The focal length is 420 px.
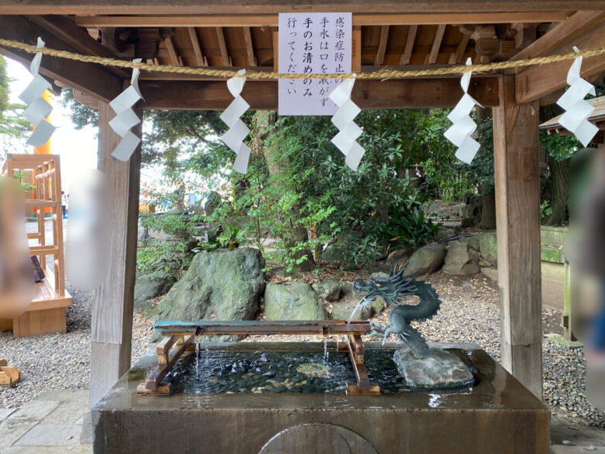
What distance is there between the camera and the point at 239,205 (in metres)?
7.14

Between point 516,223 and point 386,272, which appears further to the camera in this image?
point 386,272

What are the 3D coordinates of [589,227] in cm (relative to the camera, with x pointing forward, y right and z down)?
(145, 99, 0)

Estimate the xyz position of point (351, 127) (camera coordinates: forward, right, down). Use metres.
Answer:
(2.15, 0.25, -0.51)

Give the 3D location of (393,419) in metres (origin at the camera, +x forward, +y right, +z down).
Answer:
(2.23, 0.48, 1.01)

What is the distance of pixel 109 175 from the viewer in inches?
126

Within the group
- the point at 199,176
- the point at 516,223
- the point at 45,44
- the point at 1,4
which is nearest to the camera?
the point at 1,4

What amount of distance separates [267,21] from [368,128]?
17.0ft

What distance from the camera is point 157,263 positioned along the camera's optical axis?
7729 mm

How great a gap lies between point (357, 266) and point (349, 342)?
4.81 m

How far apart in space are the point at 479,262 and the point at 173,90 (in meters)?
6.84

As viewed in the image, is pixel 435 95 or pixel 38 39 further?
pixel 435 95

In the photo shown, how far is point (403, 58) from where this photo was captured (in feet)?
11.0

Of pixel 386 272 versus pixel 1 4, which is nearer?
pixel 1 4

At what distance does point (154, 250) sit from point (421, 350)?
5826 millimetres

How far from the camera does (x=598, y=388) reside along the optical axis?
1538 mm

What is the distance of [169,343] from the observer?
2.88m

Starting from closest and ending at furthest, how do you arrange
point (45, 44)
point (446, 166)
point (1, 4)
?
point (1, 4) < point (45, 44) < point (446, 166)

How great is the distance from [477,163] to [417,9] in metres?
8.12

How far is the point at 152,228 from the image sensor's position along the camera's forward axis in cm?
771

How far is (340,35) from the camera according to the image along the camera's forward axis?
2.12 m

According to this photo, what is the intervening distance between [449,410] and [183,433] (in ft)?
4.65

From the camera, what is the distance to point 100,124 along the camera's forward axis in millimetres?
3218
